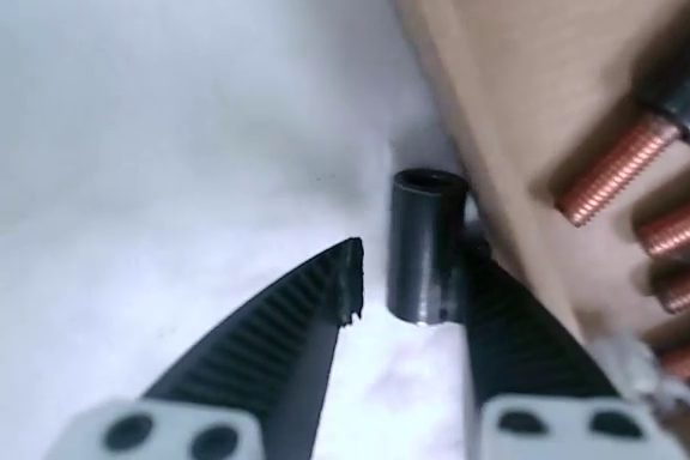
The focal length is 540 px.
How broad is the short black sleeve at 425,244?
a) 34 mm b) 16 mm
=> b
How far away does the cardboard box at 479,41 sit from the point where this was shot?
a) 59 mm b) 401 mm c) 112 mm d) 212 mm
=> c
What would the short black sleeve at 425,244 measure tip to tip?
a) 71 mm b) 48 mm c) 33 mm
=> c
Kindly provide the distance between the cardboard box at 479,41 and the short black sleeve at 425,244.
a) 44 mm b) 162 mm c) 84 mm
=> a
What's the distance from my viewpoint to the short black sleeve at 425,244?
a) 248 mm b) 51 mm c) 113 mm d) 543 mm
=> c
